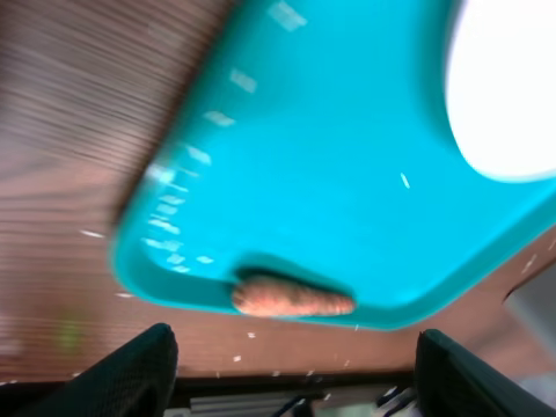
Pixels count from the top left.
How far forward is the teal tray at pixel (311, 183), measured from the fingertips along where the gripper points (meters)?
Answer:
0.124
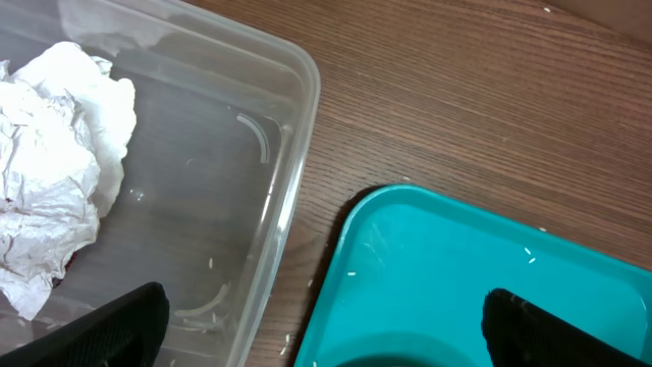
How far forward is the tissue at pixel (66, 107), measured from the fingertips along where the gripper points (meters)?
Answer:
0.109
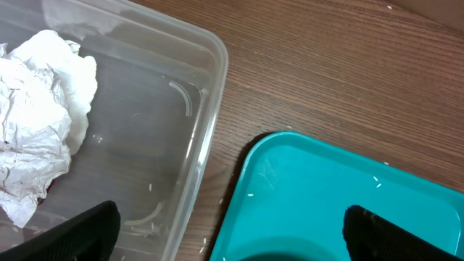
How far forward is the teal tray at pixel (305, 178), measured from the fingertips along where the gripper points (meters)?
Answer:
0.141
